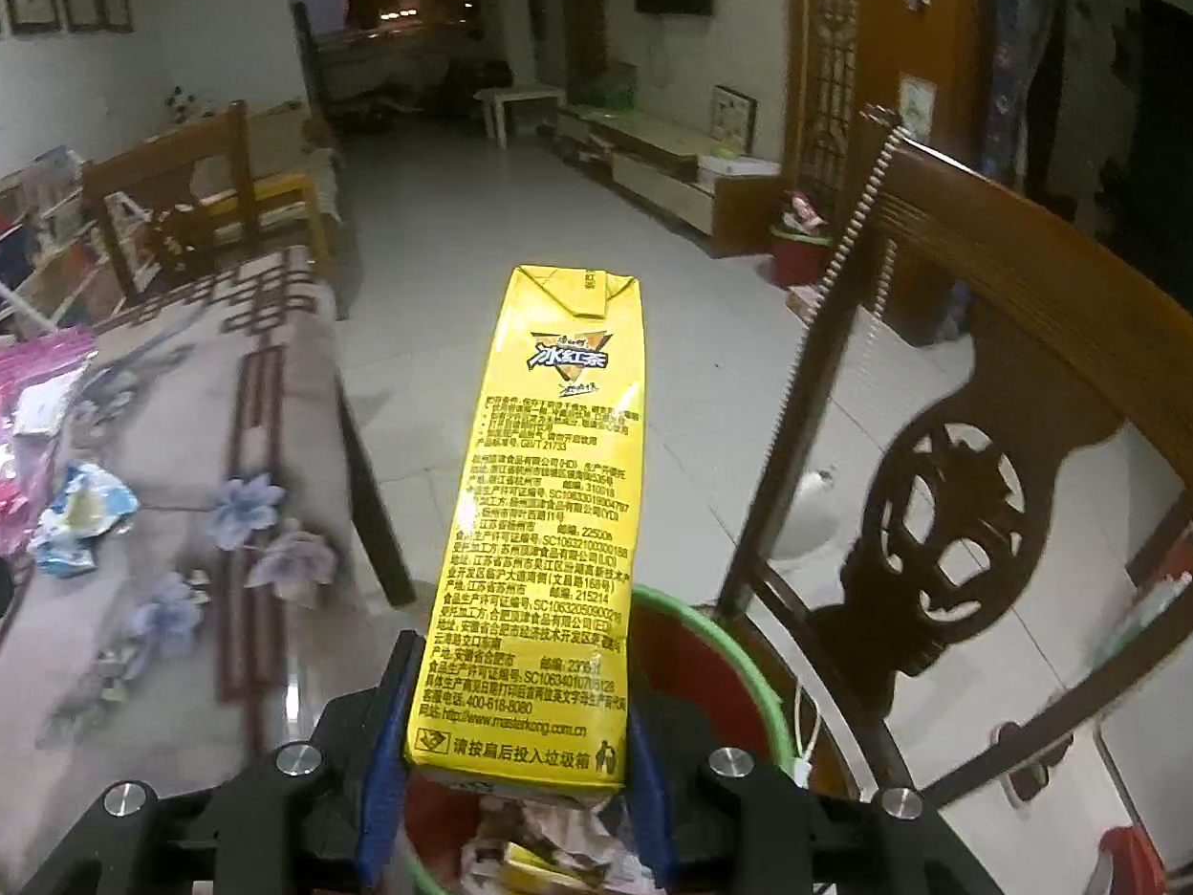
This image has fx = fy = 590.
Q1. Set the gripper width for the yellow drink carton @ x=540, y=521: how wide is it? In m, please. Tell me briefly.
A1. My estimate is 0.036 m.

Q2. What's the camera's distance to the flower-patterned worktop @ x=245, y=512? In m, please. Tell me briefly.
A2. Estimated at 0.358 m.

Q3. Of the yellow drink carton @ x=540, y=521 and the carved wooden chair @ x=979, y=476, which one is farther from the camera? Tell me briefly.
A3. The carved wooden chair is more distant.

